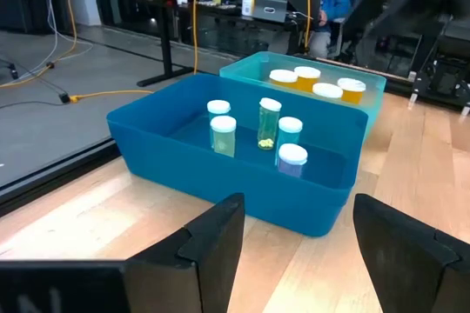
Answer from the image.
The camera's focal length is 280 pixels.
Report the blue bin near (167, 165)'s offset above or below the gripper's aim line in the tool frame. down 4.8 centimeters
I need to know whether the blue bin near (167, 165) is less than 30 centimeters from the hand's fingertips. yep
